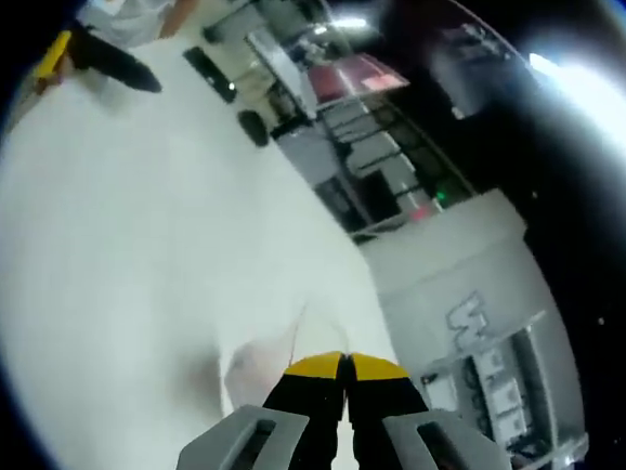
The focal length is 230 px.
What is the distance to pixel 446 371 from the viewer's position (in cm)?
179.0

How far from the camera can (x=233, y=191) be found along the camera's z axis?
0.326 meters

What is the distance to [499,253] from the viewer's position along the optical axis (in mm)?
2201

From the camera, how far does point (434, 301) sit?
94.78 inches

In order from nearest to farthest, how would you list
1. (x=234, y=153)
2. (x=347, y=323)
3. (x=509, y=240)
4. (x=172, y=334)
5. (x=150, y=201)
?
(x=172, y=334) < (x=150, y=201) < (x=234, y=153) < (x=347, y=323) < (x=509, y=240)

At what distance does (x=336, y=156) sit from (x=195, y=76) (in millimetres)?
2133

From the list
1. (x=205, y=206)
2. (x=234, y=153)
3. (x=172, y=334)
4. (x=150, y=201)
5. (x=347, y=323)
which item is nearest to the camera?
(x=172, y=334)

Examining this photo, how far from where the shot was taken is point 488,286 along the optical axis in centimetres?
213.5

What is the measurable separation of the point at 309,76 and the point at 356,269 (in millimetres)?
714

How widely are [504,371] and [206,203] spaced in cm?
256.5

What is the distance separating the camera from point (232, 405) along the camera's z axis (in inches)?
6.28

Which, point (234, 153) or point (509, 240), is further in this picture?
point (509, 240)

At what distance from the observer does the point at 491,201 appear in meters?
2.424

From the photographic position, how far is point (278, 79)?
0.409 meters

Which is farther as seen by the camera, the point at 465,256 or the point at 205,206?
the point at 465,256

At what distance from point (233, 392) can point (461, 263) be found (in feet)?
9.489

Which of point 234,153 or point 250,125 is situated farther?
point 250,125

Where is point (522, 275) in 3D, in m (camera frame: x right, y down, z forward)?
(2.585, 0.475, 1.930)

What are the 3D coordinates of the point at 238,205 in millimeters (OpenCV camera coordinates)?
(-110, -44, 325)

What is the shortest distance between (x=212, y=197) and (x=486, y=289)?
117.26 inches

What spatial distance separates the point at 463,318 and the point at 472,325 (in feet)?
0.510

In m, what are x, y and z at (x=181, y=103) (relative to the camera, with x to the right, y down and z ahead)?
(-0.205, -0.199, 0.263)

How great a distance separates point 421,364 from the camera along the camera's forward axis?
2146mm
